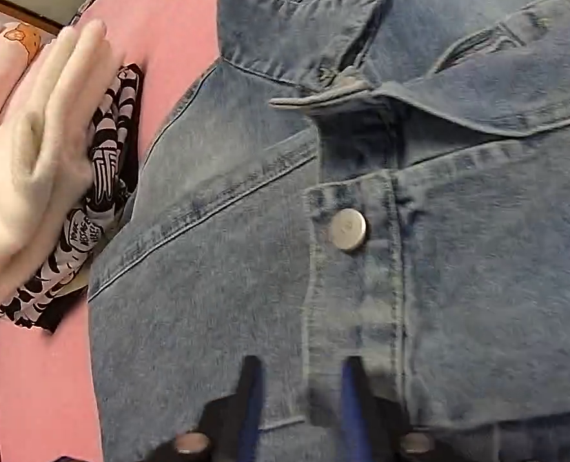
Straight-line distance, the surface at (x=552, y=337) to the surface at (x=153, y=438)? Roughly is fine. Reply in plain English.
Straight-line distance, the surface at (x=552, y=337) to the surface at (x=153, y=438): 25 cm.
what is distance of the surface at (x=227, y=122) to the camera
Roughly is fine. Answer in a sentence.
The range from the camera to the surface at (x=227, y=122) is 26 cm.
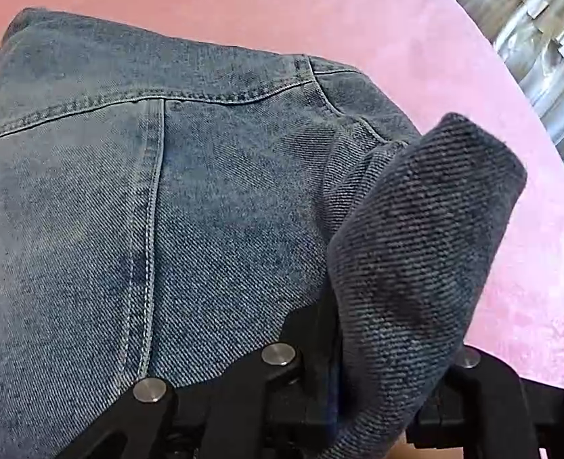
Straight-line distance, the surface at (x=442, y=104) to the surface at (x=487, y=214)? Roughly is fine. Reply in plain English.
Straight-line distance, the surface at (x=442, y=104) to the surface at (x=487, y=214): 44 cm.
what is distance of the surface at (x=442, y=104) to the camera
Roughly is fine. Answer in a sentence.
The range from the camera to the surface at (x=442, y=104) is 46 cm.
